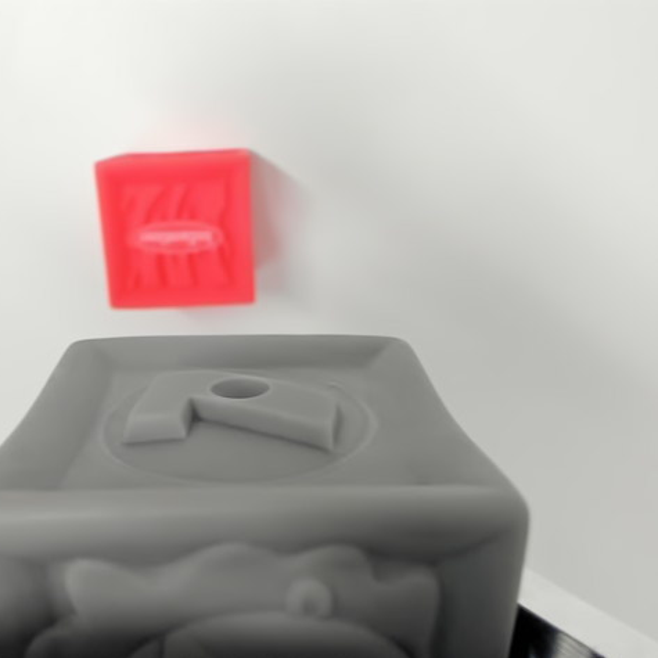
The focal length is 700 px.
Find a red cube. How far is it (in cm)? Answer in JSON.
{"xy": [176, 208], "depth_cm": 25.1}
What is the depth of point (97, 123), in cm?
29.2
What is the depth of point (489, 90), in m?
0.29
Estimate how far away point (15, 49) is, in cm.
28.4
